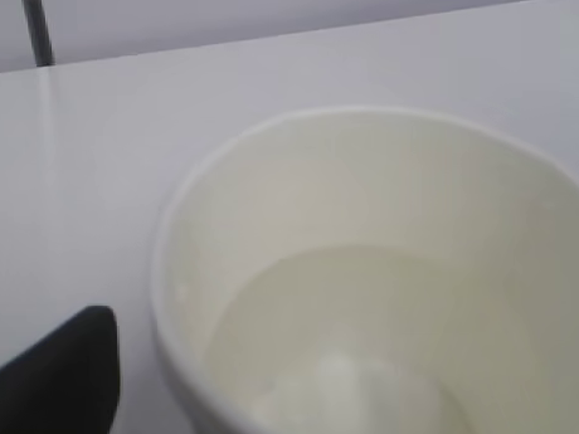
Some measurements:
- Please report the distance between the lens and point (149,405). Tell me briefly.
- 16.5 centimeters or so.
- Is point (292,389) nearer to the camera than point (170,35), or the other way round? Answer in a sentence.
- That would be point (292,389).
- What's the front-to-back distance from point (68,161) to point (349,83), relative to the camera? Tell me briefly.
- Just about 5.6 centimeters.
